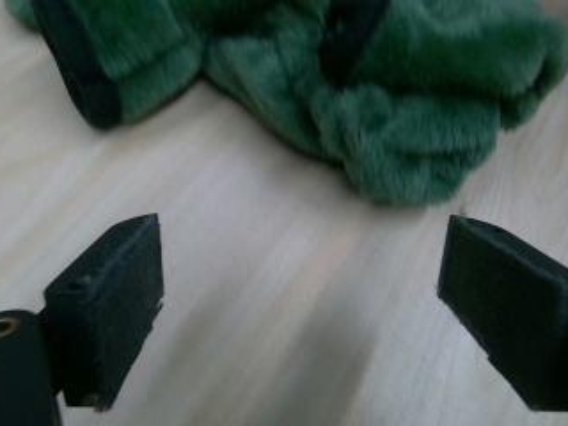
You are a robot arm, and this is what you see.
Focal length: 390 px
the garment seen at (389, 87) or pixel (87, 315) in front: pixel (87, 315)
